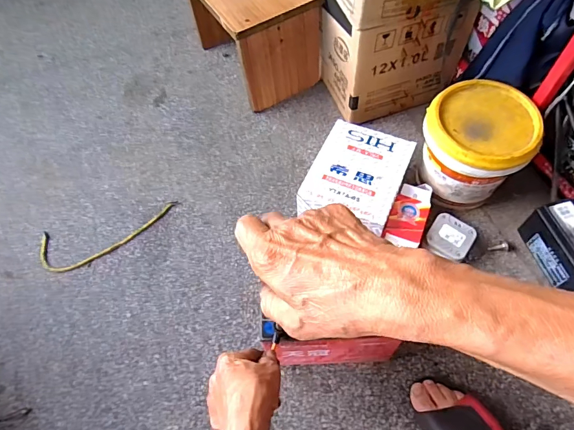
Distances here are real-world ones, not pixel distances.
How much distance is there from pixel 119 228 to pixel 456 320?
706mm

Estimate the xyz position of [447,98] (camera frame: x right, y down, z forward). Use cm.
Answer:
(27.2, -19.7, 66.7)

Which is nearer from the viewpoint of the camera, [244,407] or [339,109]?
[244,407]

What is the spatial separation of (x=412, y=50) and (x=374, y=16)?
134 millimetres

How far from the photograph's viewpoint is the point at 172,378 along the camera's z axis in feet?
2.049

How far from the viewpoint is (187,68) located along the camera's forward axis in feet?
3.231

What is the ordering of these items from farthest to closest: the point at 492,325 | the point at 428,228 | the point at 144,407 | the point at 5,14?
the point at 5,14
the point at 428,228
the point at 144,407
the point at 492,325

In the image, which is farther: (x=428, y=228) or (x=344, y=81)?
(x=344, y=81)

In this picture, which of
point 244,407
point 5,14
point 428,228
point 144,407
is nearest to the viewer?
point 244,407

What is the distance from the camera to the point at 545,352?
0.175 metres

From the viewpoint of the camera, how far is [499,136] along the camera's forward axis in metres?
0.623

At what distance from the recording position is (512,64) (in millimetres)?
635

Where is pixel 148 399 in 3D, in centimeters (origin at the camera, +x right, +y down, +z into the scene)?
(-21.4, 28.6, 61.2)

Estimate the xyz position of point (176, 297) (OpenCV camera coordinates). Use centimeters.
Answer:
(-19.2, 14.5, 68.8)

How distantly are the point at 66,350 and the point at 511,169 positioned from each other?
77.8cm

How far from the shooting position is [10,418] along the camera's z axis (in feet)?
1.990

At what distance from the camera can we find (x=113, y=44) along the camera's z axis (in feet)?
3.429

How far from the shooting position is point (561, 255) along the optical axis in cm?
62.0

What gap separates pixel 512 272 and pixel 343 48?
1.671ft

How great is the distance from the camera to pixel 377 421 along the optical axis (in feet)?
1.916

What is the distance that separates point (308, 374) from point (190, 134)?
22.19 inches

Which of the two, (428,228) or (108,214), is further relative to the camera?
(108,214)

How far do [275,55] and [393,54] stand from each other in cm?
23.5
